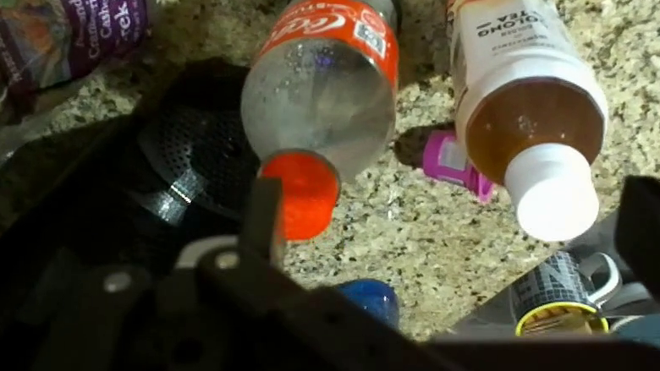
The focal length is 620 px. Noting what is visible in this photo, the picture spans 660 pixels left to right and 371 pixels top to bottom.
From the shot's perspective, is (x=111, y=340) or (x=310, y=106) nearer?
(x=111, y=340)

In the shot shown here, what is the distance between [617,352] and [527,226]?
144 mm

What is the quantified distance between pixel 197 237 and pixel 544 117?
295 millimetres

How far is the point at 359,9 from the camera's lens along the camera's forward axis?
0.990 ft

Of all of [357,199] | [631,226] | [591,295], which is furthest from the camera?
[591,295]

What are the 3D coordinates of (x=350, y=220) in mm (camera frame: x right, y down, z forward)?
(17, 28, 515)

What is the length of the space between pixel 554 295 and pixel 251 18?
44.1 cm

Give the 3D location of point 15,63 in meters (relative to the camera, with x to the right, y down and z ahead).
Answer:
(-0.158, -0.062, 0.312)

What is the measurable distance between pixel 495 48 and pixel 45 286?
10.48 inches

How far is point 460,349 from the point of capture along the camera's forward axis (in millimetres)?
96

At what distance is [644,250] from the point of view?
14.9cm

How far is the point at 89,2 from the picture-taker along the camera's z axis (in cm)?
33.0

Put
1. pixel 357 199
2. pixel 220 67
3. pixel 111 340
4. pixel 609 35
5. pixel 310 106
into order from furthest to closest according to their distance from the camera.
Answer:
pixel 357 199, pixel 220 67, pixel 609 35, pixel 310 106, pixel 111 340

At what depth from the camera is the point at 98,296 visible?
0.344ft

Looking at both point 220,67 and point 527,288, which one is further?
point 527,288

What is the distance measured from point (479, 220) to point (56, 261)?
309 mm

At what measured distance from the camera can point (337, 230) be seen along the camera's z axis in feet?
1.716

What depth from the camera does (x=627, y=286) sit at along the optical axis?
25.95 inches

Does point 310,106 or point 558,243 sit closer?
point 310,106

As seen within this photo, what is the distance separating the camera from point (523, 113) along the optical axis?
252 millimetres

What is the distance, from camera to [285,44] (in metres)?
0.268

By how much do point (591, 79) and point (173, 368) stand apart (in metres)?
0.219

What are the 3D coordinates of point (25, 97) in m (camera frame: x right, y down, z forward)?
(-0.163, -0.047, 0.332)
